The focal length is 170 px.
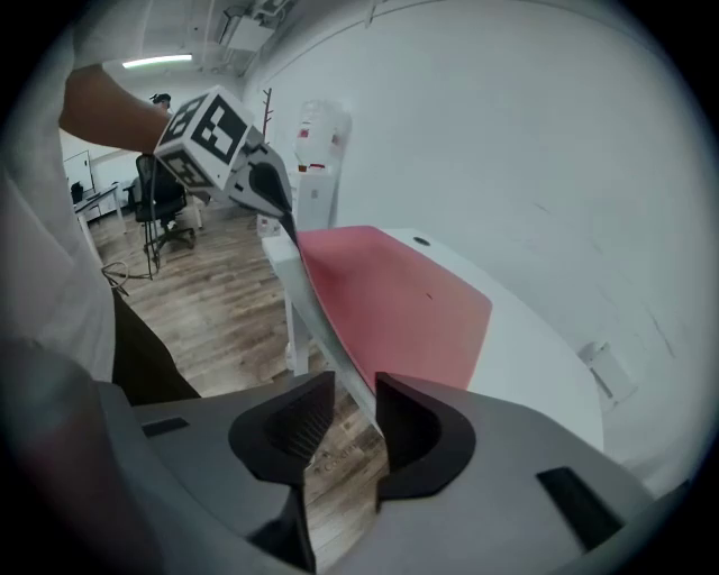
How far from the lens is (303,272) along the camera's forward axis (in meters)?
0.29

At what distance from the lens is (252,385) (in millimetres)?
709

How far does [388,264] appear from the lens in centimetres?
37.5

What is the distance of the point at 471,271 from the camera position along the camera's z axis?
0.49 m

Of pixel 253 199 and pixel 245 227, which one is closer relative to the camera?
pixel 253 199

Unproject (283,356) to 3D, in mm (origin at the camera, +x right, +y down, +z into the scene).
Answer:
(-424, 387, 880)

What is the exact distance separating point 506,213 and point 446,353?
647mm

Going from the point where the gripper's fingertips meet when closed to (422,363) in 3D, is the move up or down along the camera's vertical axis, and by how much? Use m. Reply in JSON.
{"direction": "down", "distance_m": 0.042}

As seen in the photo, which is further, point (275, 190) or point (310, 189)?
point (310, 189)

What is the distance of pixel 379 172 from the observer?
2.737 feet

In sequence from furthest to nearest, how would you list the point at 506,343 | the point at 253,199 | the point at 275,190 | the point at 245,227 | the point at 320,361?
the point at 245,227 > the point at 320,361 > the point at 506,343 > the point at 275,190 > the point at 253,199

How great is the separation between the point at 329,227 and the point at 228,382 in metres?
1.22

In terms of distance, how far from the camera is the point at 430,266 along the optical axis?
42.4cm

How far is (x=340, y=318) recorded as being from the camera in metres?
0.23

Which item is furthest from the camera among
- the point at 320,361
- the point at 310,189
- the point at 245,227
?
the point at 245,227

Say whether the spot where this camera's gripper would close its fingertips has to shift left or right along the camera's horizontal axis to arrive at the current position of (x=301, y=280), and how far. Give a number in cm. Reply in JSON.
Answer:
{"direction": "left", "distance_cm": 8.7}

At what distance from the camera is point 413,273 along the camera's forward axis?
37.3 cm

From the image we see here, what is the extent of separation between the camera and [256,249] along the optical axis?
62.31 inches

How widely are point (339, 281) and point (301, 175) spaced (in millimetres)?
957

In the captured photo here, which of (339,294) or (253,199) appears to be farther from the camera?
(339,294)

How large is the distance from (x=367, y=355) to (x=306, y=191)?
1107 millimetres

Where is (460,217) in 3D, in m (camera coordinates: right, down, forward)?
(0.436, -0.306, 0.636)

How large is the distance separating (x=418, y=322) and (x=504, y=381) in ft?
0.56

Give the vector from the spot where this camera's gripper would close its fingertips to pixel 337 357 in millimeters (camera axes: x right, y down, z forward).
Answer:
(-17, 27, 80)

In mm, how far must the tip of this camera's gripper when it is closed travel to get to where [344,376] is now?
81

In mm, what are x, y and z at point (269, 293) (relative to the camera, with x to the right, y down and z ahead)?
(-680, 40, 1205)

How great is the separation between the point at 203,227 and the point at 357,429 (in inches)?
106.20
